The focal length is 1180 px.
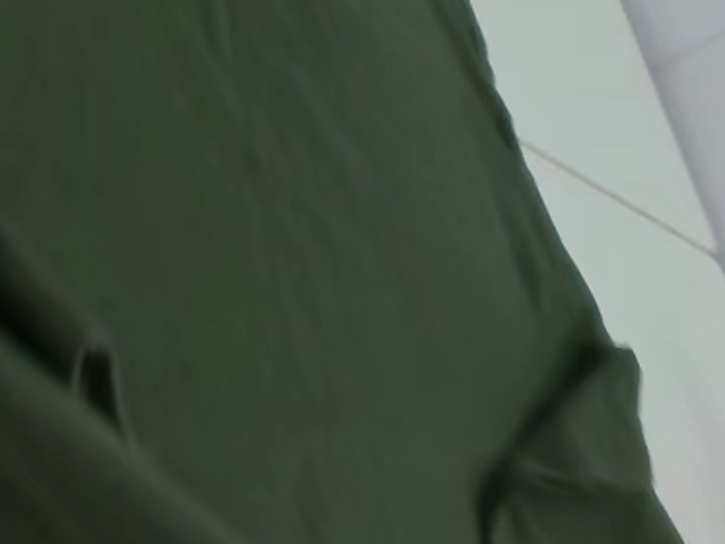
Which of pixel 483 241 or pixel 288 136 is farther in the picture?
pixel 483 241

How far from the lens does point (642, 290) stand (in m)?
0.751

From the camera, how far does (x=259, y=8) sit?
45.8 centimetres

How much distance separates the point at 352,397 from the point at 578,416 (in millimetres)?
157

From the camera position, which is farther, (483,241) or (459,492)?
(483,241)

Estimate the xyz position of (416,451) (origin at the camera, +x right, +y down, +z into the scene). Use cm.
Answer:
(1.9, 6.3, 41.4)

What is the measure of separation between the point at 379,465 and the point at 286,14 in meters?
0.190

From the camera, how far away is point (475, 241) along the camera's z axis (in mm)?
536

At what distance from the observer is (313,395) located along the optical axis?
375 millimetres

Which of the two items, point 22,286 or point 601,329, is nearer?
point 22,286

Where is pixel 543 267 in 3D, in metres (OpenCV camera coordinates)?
(0.087, -0.002, 0.586)

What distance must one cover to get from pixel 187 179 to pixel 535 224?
10.82 inches

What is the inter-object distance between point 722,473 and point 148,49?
1.587 feet

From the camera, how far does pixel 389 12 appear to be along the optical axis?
0.562m

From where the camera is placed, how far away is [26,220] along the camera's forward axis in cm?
29.7

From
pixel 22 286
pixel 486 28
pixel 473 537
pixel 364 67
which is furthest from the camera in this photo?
pixel 486 28

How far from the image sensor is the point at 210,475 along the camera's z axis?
316 mm

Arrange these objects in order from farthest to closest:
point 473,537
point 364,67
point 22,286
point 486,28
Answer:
1. point 486,28
2. point 364,67
3. point 473,537
4. point 22,286

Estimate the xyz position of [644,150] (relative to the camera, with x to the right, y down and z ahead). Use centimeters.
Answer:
(20.4, -8.8, 89.6)

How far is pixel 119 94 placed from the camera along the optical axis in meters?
0.357

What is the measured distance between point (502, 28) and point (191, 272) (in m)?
0.428

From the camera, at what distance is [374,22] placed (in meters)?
0.545

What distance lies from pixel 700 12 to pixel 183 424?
0.802m
